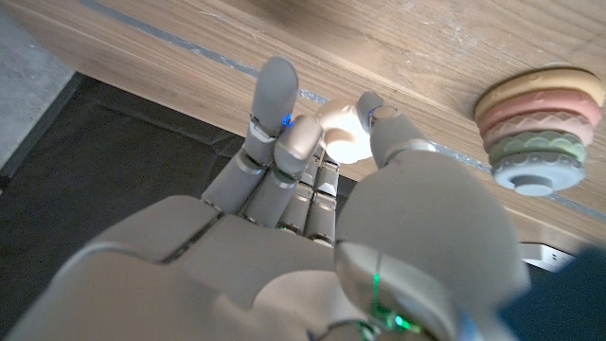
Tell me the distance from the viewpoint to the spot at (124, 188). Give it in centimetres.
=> 46.4 cm
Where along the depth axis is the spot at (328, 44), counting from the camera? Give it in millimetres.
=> 237 mm
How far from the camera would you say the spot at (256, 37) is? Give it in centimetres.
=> 25.7 cm
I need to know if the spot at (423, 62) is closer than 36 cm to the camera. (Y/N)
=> Y
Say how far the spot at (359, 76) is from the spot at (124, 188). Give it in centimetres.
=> 52.4 cm
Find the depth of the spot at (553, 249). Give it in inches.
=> 23.1 in
